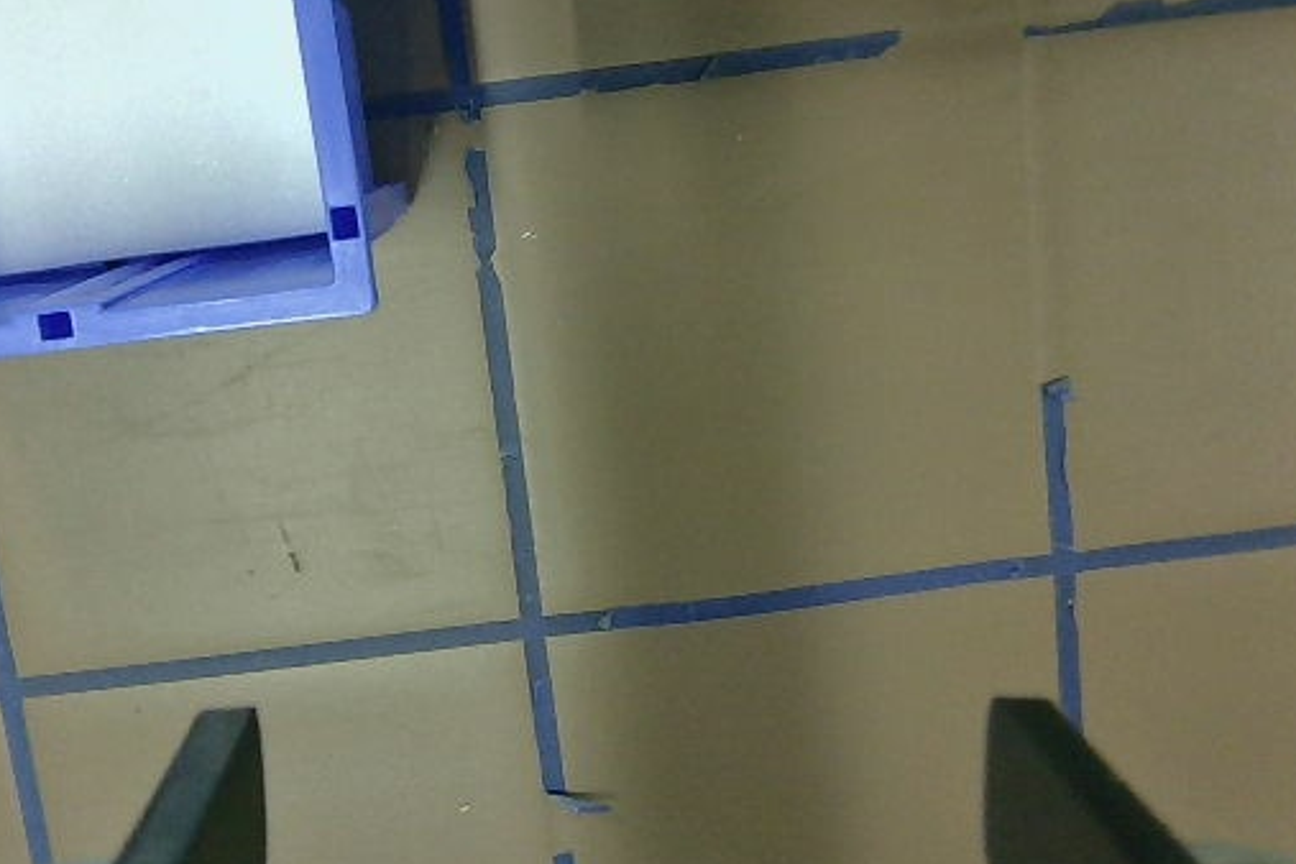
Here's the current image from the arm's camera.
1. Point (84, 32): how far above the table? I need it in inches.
It's 1.3 inches up.
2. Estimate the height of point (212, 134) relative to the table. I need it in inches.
Its height is 1.3 inches.
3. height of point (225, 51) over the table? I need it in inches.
It's 1.3 inches up.
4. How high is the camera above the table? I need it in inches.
It's 19.7 inches up.
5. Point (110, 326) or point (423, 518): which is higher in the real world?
Point (110, 326) is higher.
